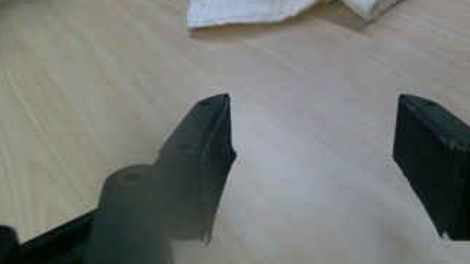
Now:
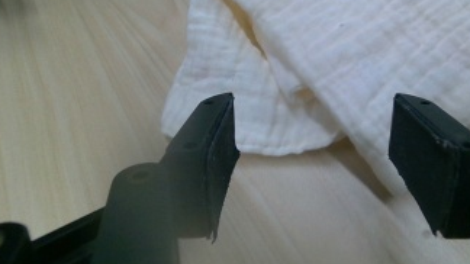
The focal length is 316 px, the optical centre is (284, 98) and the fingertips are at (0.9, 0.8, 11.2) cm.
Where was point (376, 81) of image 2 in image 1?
out of view
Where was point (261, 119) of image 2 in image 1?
[264, 0]
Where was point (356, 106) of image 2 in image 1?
out of view
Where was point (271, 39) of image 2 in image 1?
out of view
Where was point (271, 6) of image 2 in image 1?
out of view
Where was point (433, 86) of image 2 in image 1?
out of view
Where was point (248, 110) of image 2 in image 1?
out of view
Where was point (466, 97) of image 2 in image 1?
out of view
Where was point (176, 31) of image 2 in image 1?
out of view
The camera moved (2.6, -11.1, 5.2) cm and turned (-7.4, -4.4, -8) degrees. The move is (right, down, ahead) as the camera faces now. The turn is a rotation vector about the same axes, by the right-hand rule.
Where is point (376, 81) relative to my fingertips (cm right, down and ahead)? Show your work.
In image 1: out of view, so can't triangulate
Depth by eye: about 14.4 cm
Right of the camera = (x - centre x) * depth / focal length = (376 - 284) * 14.4 / 316 = 4.2 cm
Down from the camera = (y - centre y) * depth / focal length = (81 - 98) * 14.4 / 316 = -0.8 cm
Offset = (right, down, depth) - fingertips = (4.2, -0.8, 14.4) - (0.9, 0.8, 11.2) = (3.3, -1.6, 3.2) cm
Between the fingers? no
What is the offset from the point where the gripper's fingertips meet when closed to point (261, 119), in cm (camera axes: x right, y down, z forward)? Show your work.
In image 1: (264, 0)
Lens distortion: small
Corrected for the turn = (264, 0) rotated by (7.4, 4.4, 8) degrees = (305, -47)
Shift in y = -47 - 119 = -166 px
Pixels from centre = -47 - 98 = -145 px
Depth = (focal length * move down - pixels from centre * move ahead) / shift = (316 * (-11.1) - (-145) * 5.2) / (-166) = (-3507.6 - (-754)) / (-166) = -2753.6 / (-166) = 16.6 cm
Right of the camera = (x - centre x) * depth / focal length = (261 - 284) * 16.6 / 316 = -1.2 cm
Down from the camera = (y - centre y) * depth / focal length = (119 - 98) * 16.6 / 316 = 1.1 cm
Offset = (right, down, depth) - fingertips = (-1.2, 1.1, 16.6) - (0.9, 0.8, 11.2) = (-2.1, 0.3, 5.4) cm
Between the fingers? no
